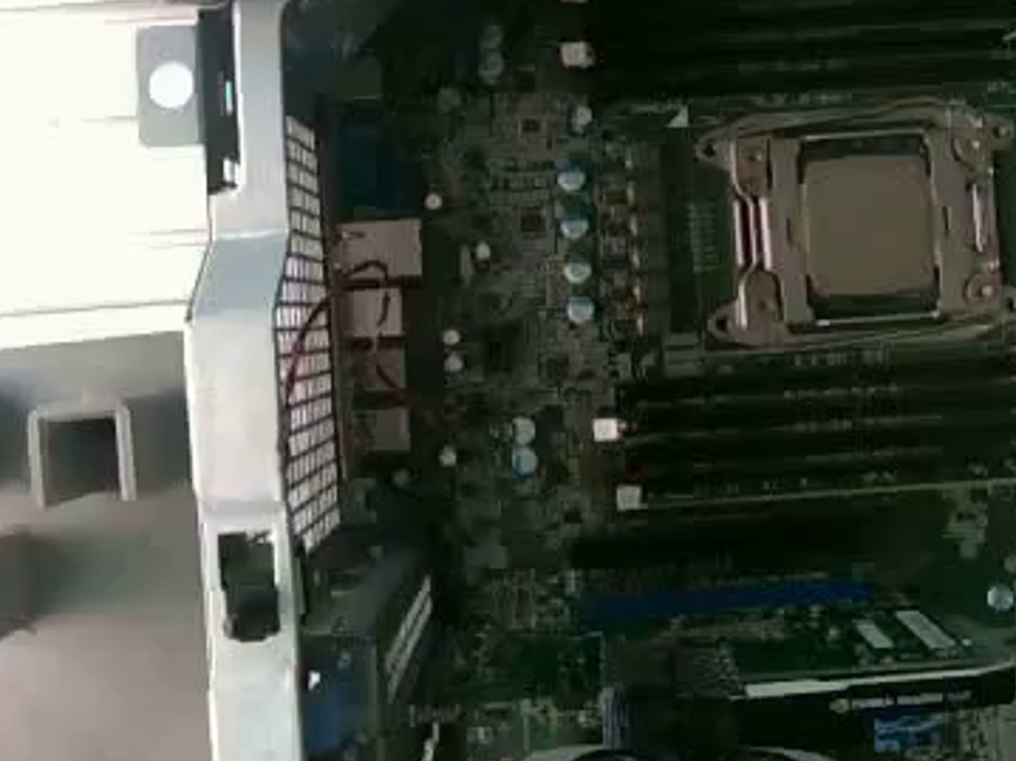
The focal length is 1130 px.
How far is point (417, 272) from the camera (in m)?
0.328
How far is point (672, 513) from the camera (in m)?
0.354
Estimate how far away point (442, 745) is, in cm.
35.3
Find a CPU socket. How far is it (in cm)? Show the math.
Position in the image: (864, 207)
Endpoints: (736, 232), (993, 215)
Apparent size = √((993 − 736)² + (232 − 215)²) = 258 px
Real size ≈ 8.2 cm
Depth = focal length × real size / apparent size = 1130 × 8.2 / 258 = 35.9 cm
